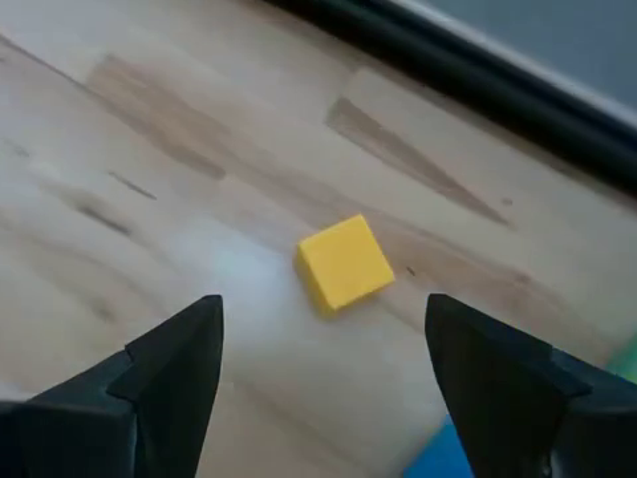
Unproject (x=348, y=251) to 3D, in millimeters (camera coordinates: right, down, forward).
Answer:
(11, 5, 172)

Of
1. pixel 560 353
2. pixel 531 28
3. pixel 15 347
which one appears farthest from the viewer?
pixel 531 28

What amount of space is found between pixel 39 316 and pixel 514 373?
192 mm

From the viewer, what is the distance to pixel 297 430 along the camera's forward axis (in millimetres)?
181

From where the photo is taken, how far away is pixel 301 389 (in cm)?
18.6

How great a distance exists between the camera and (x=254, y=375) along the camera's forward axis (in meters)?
0.185

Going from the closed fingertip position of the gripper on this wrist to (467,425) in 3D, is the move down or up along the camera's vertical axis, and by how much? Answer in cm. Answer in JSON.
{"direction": "down", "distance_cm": 1.8}

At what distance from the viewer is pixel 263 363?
18.7 cm

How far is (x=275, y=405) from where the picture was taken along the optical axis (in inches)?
7.20

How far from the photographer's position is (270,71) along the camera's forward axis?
0.740 feet

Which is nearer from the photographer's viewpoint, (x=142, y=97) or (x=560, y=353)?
(x=560, y=353)

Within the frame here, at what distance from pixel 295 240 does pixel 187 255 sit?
0.166ft

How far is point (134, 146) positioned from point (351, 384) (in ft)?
0.503

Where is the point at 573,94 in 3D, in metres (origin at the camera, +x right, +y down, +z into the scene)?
(0.124, -0.070, 0.219)

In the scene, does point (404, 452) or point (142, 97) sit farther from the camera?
point (142, 97)

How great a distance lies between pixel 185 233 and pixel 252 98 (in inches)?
3.08

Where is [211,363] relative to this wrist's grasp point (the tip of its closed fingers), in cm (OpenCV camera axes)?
(-2.4, 0.8, -1.8)

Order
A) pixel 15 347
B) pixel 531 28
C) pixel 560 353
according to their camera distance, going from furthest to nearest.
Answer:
1. pixel 531 28
2. pixel 15 347
3. pixel 560 353

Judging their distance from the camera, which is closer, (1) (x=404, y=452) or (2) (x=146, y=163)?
(1) (x=404, y=452)

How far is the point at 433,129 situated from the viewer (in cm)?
22.5

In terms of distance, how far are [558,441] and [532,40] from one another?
0.776ft

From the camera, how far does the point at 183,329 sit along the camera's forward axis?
81 mm

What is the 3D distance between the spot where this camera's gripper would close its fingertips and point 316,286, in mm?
62

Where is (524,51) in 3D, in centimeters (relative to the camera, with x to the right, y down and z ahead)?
(10.8, -9.9, 23.5)

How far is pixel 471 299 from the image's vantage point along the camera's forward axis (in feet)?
0.670

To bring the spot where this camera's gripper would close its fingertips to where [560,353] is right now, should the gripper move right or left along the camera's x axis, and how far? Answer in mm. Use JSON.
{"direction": "right", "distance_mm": 40}

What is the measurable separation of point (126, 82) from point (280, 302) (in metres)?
0.139
